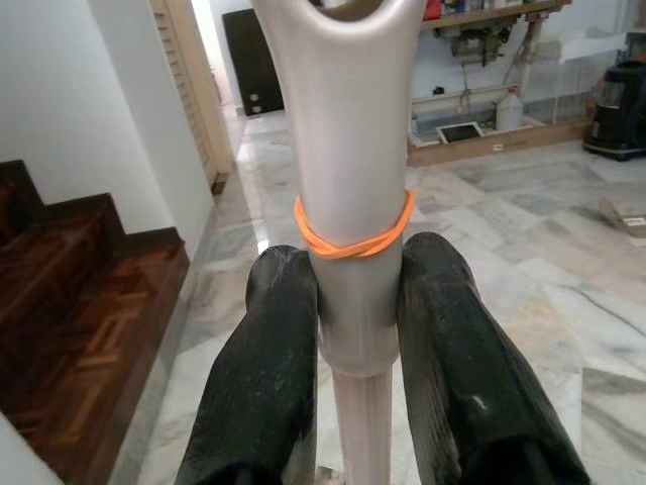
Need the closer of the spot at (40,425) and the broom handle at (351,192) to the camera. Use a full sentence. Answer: For the spot at (40,425) versus the broom handle at (351,192), closer to the camera is the broom handle at (351,192).
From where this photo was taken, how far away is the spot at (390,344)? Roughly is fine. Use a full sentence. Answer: The camera sees the spot at (390,344) at a depth of 10 cm.
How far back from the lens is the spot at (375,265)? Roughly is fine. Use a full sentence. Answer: The distance from the camera to the spot at (375,265) is 8 cm.
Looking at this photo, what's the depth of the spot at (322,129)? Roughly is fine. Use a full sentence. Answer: The z-distance from the camera to the spot at (322,129) is 7 cm.
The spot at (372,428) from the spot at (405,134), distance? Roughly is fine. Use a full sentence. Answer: From the spot at (372,428) to the spot at (405,134) it is 9 cm.
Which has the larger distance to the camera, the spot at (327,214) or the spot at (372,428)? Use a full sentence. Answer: Given the spot at (327,214) and the spot at (372,428), the farther one from the lens is the spot at (372,428).
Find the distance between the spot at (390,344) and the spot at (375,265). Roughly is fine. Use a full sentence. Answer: The real-world distance between the spot at (390,344) and the spot at (375,265) is approximately 3 cm.
